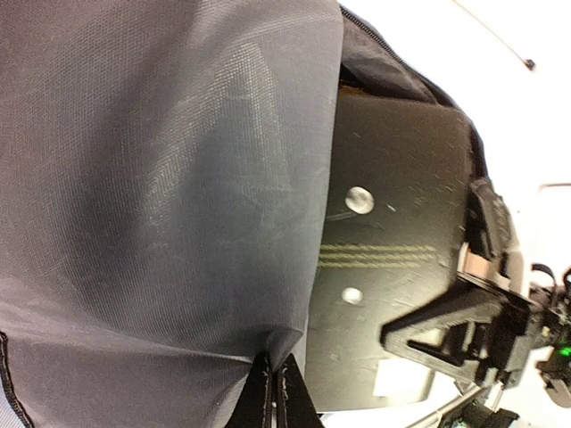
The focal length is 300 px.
**Which is closer to where the photo was taken from, the spot at pixel x=372, y=20 or the spot at pixel x=490, y=202?**
spot at pixel x=490, y=202

**Quick one: depth of the spot at pixel x=263, y=399 (centimeters)?**
6.5

**The spot at pixel x=114, y=293 and the spot at pixel x=373, y=366: distance (centimeters)?**
15.3

